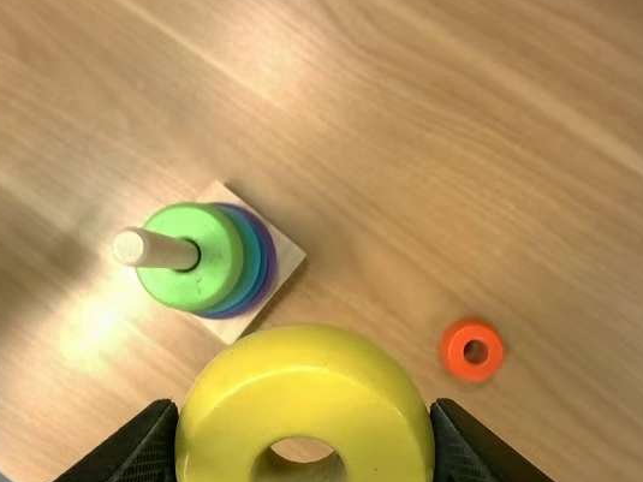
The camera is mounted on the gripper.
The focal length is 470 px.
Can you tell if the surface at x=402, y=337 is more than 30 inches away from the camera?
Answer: no
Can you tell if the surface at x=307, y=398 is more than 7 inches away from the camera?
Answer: no
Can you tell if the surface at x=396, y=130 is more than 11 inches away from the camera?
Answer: yes
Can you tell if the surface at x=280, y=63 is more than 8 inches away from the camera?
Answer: yes
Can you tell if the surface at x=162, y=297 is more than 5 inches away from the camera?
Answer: yes
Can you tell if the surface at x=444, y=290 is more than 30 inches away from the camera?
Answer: no
